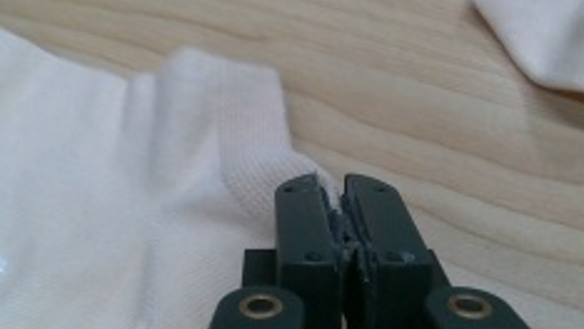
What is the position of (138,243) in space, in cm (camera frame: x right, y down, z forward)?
(-3.2, 1.6, 11.1)

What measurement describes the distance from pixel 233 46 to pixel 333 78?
0.03 metres

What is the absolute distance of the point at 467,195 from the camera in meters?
0.13

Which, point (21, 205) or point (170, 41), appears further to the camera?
point (170, 41)

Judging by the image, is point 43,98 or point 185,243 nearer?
point 185,243

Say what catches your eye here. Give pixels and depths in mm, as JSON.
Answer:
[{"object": "sock", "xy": [11, 193], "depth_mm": 128}]

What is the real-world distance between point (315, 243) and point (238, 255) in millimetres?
27

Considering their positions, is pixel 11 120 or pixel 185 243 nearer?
pixel 185 243

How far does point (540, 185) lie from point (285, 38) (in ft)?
0.27

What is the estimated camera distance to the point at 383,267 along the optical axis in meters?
0.07

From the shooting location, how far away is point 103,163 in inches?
5.20

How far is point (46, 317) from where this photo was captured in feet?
0.33

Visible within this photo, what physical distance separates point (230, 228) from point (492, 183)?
0.07m

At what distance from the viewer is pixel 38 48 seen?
167 millimetres

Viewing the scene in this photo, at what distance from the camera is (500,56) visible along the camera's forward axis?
15.7 cm

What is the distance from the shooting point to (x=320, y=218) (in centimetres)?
8.6

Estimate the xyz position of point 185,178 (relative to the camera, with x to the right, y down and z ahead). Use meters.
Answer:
(-0.023, 0.003, 0.118)

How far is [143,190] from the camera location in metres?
0.12
